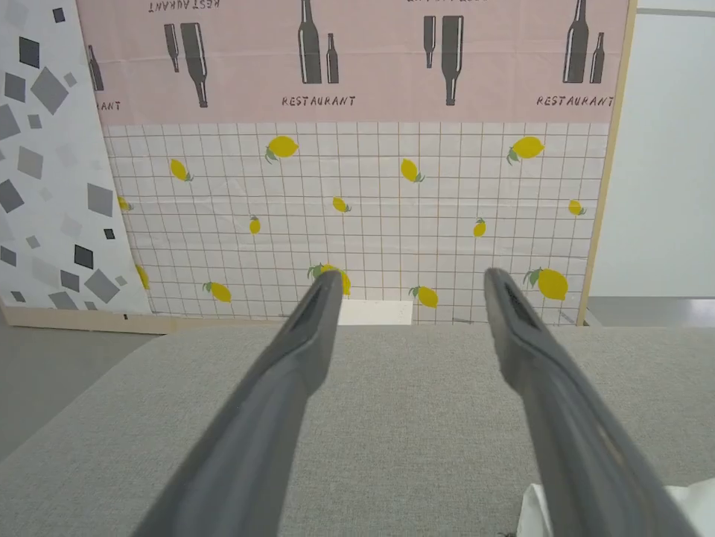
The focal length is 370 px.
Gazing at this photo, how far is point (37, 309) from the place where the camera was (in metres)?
1.305

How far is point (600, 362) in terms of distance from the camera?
39.1 cm

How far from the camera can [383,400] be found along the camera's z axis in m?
0.373

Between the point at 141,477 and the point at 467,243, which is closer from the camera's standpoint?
the point at 141,477

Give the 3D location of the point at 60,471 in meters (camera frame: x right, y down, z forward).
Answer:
(-0.257, 0.177, 0.339)

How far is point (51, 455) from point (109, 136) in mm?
902

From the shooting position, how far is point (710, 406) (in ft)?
1.026

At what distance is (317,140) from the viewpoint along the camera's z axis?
91.4 centimetres

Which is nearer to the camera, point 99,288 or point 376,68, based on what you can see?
point 376,68

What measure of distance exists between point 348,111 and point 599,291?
3.099ft

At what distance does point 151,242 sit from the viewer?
1120 millimetres

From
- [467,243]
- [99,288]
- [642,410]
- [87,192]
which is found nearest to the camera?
[642,410]

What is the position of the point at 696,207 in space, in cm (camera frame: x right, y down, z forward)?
(99.6, -17.8, 94.9)

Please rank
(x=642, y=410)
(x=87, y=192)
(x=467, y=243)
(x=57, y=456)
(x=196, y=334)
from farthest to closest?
(x=87, y=192), (x=467, y=243), (x=196, y=334), (x=57, y=456), (x=642, y=410)

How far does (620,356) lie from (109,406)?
1.885ft

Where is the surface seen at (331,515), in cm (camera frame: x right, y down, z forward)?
(-1.9, 17.9, 27.1)

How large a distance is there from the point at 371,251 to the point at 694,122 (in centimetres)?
95.8

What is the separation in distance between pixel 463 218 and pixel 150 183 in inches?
33.32

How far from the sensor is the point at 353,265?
1.033m

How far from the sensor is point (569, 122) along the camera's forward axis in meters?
0.793

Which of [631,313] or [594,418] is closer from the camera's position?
[594,418]

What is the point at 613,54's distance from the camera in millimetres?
726

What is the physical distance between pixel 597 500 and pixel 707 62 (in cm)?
128.7
